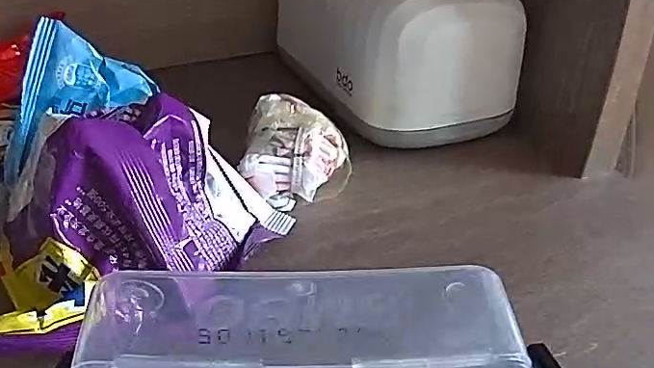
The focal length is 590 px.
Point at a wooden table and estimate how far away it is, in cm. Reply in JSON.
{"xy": [596, 268], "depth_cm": 25.9}
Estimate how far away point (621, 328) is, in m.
0.227
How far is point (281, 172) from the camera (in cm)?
27.4
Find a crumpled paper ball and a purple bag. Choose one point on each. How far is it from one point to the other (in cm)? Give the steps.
Crumpled paper ball: pixel (298, 152), depth ≈ 27.4 cm
Purple bag: pixel (134, 191), depth ≈ 19.2 cm
Difference across the image ≈ 5.7 cm
Depth difference = 27.4 - 19.2 = 8.2 cm
Straight-line distance = √(difference across the image² + depth difference²) = √(5.7² + 8.2²) = 10.0 cm
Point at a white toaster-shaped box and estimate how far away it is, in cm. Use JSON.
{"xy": [404, 46], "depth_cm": 29.4}
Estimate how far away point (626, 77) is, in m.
0.288
